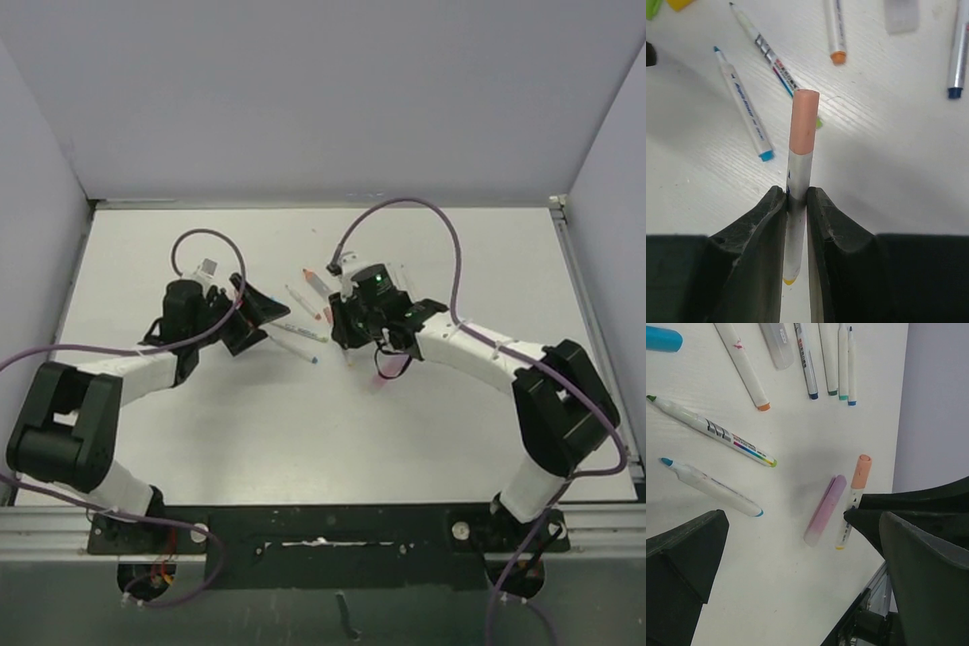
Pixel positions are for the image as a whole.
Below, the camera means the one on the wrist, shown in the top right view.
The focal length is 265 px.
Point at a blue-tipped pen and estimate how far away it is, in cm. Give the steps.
Pixel: (744, 105)
Opposite edges: (719, 48), (769, 159)
Size in pixels = sqrt((769 - 719)**2 + (159 - 48)**2) = 122 px
Real size ~ 11.0 cm
Distance from the camera = focal length * real size / size in pixels = 265 * 11.0 / 122 = 23.9 cm
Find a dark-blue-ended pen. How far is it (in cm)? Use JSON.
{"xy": [960, 48], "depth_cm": 19.7}
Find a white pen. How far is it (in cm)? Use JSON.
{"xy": [797, 176], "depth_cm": 13.4}
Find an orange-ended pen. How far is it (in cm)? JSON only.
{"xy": [835, 30], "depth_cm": 20.8}
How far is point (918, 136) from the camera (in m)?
0.214
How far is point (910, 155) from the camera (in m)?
0.216
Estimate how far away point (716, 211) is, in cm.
24.9
